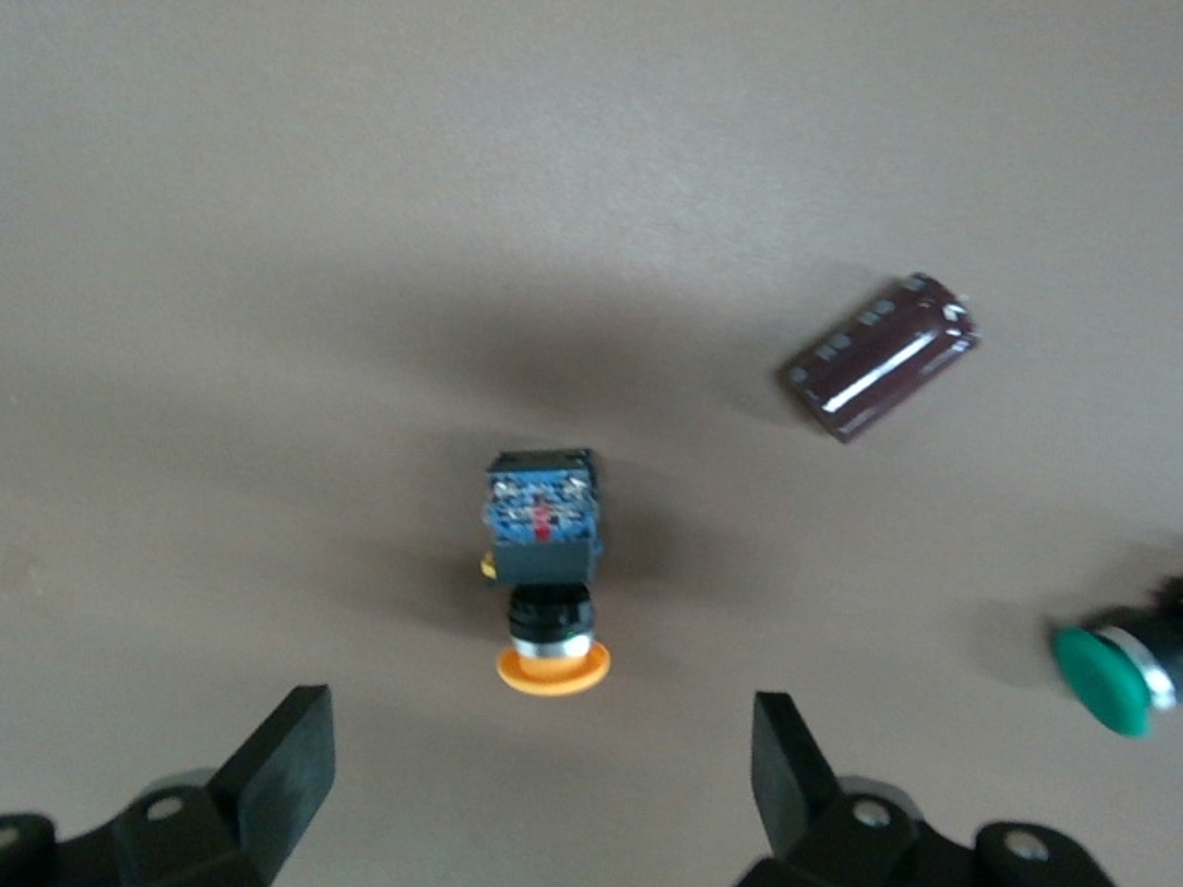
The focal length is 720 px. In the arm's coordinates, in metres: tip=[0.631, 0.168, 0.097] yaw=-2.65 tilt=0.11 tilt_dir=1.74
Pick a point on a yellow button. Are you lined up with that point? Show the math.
Yellow button: pixel (546, 583)
Where the gripper would land: (568, 583)
Gap right in the picture ≈ -0.007 m
Gap up in the picture ≈ 0.000 m
Picture right, in the arm's axes = (cos(yaw), sin(yaw)) = (cos(-2.65), sin(-2.65)) = (-0.882, -0.472)
Picture up, in the arm's axes = (-sin(yaw), cos(yaw)) = (0.472, -0.882)
Move = gap right × picture right + gap up × picture up = -0.007 × (-0.882, -0.472) + 0.000 × (0.472, -0.882) = (0.006, 0.003) m
New position = tip + move = (0.631, 0.168) + (0.006, 0.003) = (0.637, 0.171) m
Distance to move = √(0.006² + 0.003²) = 0.007 m
Lined up (within 0.02 m)? 0.007 < 0.02, so yes
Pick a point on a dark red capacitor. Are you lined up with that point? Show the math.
Dark red capacitor: pixel (882, 357)
Where the gripper would land: (568, 583)
Gap right in the picture ≈ 0.096 m
Gap up in the picture ≈ 0.072 m
Picture right, in the arm's axes = (cos(yaw), sin(yaw)) = (cos(-2.65), sin(-2.65)) = (-0.882, -0.472)
Picture up, in the arm's axes = (-sin(yaw), cos(yaw)) = (0.472, -0.882)
Move = gap right × picture right + gap up × picture up = 0.096 × (-0.882, -0.472) + 0.072 × (0.472, -0.882) = (-0.051, -0.109) m
New position = tip + move = (0.631, 0.168) + (-0.051, -0.109) = (0.580, 0.059) m
Distance to move = √((-0.051)² + (-0.109)²) = 0.120 m
Lined up (within 0.02 m)? 0.120 ≥ 0.02, so no
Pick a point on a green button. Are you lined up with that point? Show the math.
Green button: pixel (1109, 675)
Where the gripper would land: (568, 583)
Gap right in the picture ≈ 0.182 m
Gap up in the picture ≈ -0.035 m
Picture right, in the arm's axes = (cos(yaw), sin(yaw)) = (cos(-2.65), sin(-2.65)) = (-0.882, -0.472)
Picture up, in the arm's axes = (-sin(yaw), cos(yaw)) = (0.472, -0.882)
Move = gap right × picture right + gap up × picture up = 0.182 × (-0.882, -0.472) + (-0.035) × (0.472, -0.882) = (-0.177, -0.055) m
New position = tip + move = (0.631, 0.168) + (-0.177, -0.055) = (0.454, 0.113) m
Distance to move = √((-0.177)² + (-0.055)²) = 0.185 m
Lined up (within 0.02 m)? 0.185 ≥ 0.02, so no
